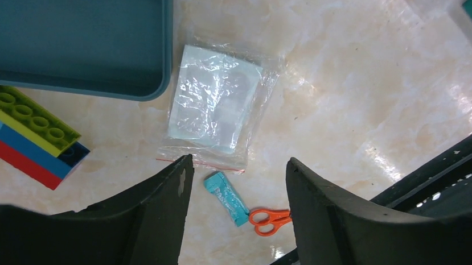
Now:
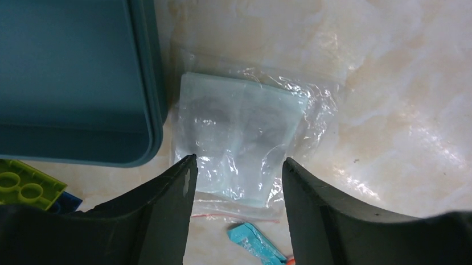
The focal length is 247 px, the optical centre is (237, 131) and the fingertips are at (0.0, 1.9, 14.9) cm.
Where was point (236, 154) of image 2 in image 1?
[214, 108]
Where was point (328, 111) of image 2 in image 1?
[275, 78]
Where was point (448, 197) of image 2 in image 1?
[358, 150]
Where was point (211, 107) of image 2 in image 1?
[201, 69]
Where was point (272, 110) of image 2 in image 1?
[241, 74]
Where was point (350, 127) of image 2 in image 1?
[290, 92]
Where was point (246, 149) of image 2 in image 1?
[222, 104]
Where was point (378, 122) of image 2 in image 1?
[307, 89]
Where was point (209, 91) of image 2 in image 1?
[201, 58]
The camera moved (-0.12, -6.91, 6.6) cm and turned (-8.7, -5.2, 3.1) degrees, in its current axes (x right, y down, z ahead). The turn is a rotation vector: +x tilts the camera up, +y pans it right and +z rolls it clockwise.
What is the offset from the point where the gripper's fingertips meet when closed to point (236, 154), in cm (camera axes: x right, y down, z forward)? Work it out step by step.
Match in image 1: (214, 108)
Lens distortion: small
Without the rotation = (214, 108) rotated by (8.7, 5.2, -3.1) degrees = (234, 70)
Shift in y = 70 − 154 = -84 px
Pixels from centre = 70 − 131 = -61 px
Depth = (focal length × move down − pixels from centre × move ahead) / shift = (247 × (-6.91) − (-61) × 6.6) / (-84) = (-1706.77 − (-402.6)) / (-84) = -1304.17 / (-84) = 15.5 cm
Right of the camera = (x − centre x) × depth / focal length = (236 − 237) × 15.5 / 247 = -0.1 cm
Down from the camera = (y − centre y) × depth / focal length = (154 − 131) × 15.5 / 247 = 1.4 cm
From the fingertips = (right, down, depth) − fingertips = (-0.1, 1.4, 15.5) − (0.0, 1.9, 14.9) = (-0.1, -0.5, 0.6) cm
Between the fingers? maybe
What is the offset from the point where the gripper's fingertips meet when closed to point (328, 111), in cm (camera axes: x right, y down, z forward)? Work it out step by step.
Match in image 1: (275, 78)
Lens distortion: small
Without the rotation = (275, 78) rotated by (8.7, 5.2, -3.1) degrees = (297, 33)
Shift in y = 33 − 111 = -78 px
Pixels from centre = 33 − 131 = -98 px
Depth = (focal length × move down − pixels from centre × move ahead) / shift = (247 × (-6.91) − (-98) × 6.6) / (-78) = (-1706.77 − (-646.8)) / (-78) = -1059.97 / (-78) = 13.6 cm
Right of the camera = (x − centre x) × depth / focal length = (328 − 237) × 13.6 / 247 = 5.0 cm
Down from the camera = (y − centre y) × depth / focal length = (111 − 131) × 13.6 / 247 = -1.1 cm
From the fingertips = (right, down, depth) − fingertips = (5.0, -1.1, 13.6) − (0.0, 1.9, 14.9) = (5.0, -3.0, -1.3) cm
Between the fingers? no
